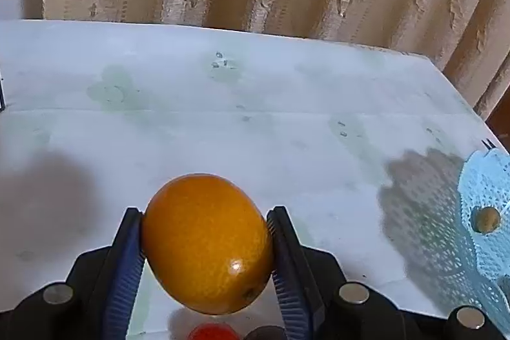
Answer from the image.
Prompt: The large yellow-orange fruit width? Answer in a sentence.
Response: A grasp on the large yellow-orange fruit requires a jaw opening of about 1.3 inches.

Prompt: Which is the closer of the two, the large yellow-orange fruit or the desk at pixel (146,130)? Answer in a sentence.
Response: Of the two, the large yellow-orange fruit and the desk, the one nearest the camera is the large yellow-orange fruit.

